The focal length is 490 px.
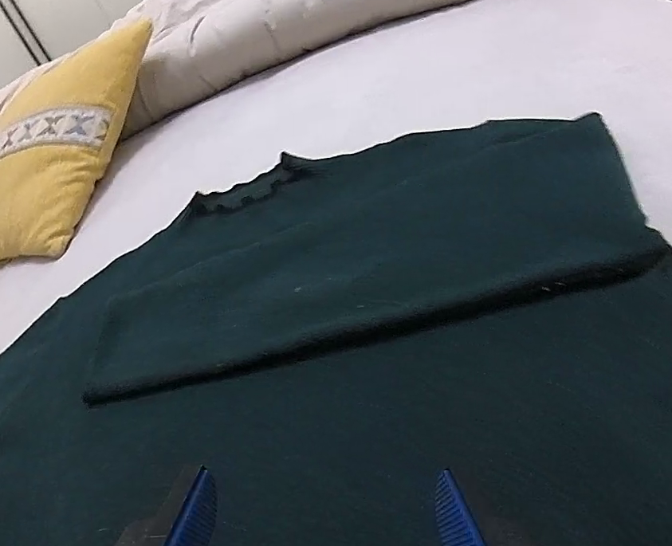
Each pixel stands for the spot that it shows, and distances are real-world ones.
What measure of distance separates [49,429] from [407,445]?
23.6 centimetres

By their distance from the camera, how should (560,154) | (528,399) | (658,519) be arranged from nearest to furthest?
1. (658,519)
2. (528,399)
3. (560,154)

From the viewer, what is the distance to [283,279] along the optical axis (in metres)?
0.285

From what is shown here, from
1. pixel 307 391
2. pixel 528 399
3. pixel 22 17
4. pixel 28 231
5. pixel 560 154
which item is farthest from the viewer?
pixel 22 17

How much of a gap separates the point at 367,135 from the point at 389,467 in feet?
0.996

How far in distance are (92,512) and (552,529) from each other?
213 millimetres

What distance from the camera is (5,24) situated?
5.959 ft

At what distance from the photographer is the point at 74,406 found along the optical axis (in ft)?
0.904

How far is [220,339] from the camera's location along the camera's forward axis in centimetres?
26.7

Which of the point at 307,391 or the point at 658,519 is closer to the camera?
the point at 658,519

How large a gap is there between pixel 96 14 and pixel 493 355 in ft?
7.786

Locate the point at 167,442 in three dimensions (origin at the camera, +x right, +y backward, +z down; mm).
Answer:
(-84, -223, 82)

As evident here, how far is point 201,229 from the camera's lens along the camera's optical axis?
38.0 cm

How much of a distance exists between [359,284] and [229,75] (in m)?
0.591

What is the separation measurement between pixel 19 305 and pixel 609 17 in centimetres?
74.0

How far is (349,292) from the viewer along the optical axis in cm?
25.3

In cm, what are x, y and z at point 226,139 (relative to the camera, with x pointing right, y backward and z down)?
(-12.4, -54.8, -15.7)

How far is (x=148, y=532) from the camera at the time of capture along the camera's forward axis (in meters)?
0.081

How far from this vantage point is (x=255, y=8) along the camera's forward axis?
656 millimetres

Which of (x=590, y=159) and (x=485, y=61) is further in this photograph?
(x=485, y=61)

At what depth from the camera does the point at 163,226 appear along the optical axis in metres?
0.443

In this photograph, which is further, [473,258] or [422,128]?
[422,128]

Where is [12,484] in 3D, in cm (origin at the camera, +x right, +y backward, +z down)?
(-20.9, -24.4, 12.7)
